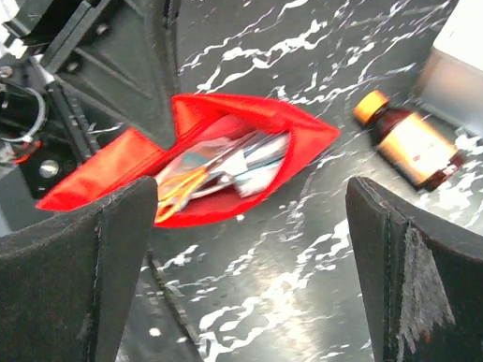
By how much should the gripper move forward to bring its tips level with the orange-handled scissors @ 190,181?
A: 112 millimetres B: 57 millimetres

B

gripper has to go right for the bottle @ 408,142?
A: No B: Yes

B

Is the pointing axis of your fingers within 30 millimetres of the pouch @ 205,116?
A: No B: Yes

A

The bottle @ 408,142: still ahead of the fingertips after they advance 50 millimetres in the direction they face?
A: No B: Yes

B

Is the pouch @ 205,116 beyond where the jaws end up after a 61 millimetres advance along their pointing direction?
A: Yes B: No

A

Measure the sideways offset of the orange-handled scissors @ 190,181 from the jaws.
A: 46 millimetres to the right B: 46 millimetres to the left

B

